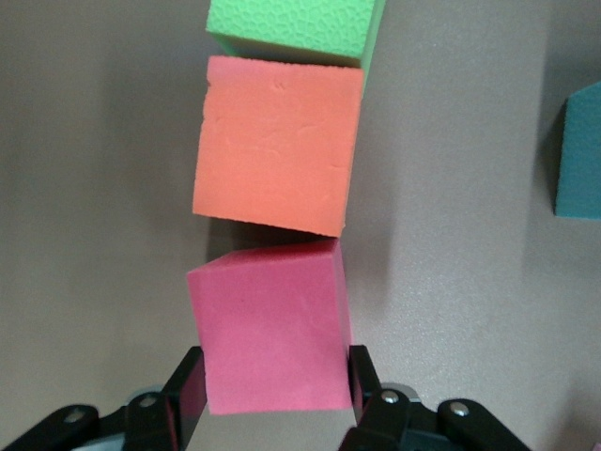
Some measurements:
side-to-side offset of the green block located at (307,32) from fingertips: 1.2cm right or so.
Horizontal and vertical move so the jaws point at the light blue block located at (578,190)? 13.4cm right and 7.6cm up, then it's aligned.
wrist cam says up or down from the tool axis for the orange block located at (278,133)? In the picture, up.
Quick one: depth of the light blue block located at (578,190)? 16.0cm.
